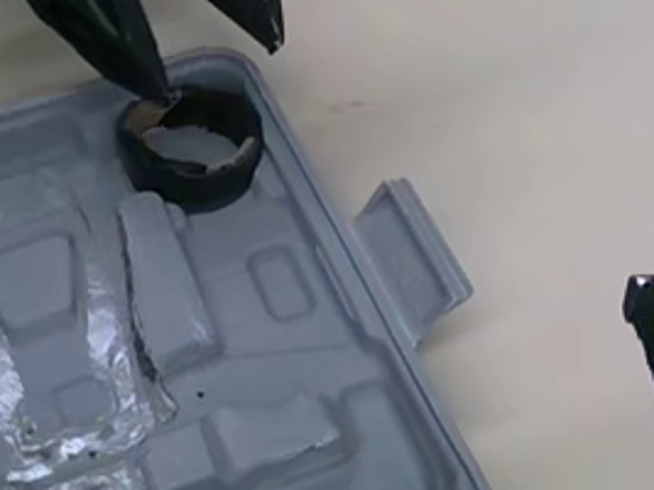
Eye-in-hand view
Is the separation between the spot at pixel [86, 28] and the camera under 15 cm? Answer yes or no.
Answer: no
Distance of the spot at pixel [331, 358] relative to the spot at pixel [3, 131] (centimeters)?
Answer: 12.5 cm
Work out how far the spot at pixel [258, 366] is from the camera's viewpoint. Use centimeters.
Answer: 25.8 cm
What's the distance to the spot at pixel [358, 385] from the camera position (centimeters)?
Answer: 25.5 cm
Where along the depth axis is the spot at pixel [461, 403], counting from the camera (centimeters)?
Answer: 26.5 cm
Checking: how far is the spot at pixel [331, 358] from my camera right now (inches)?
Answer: 10.2 in
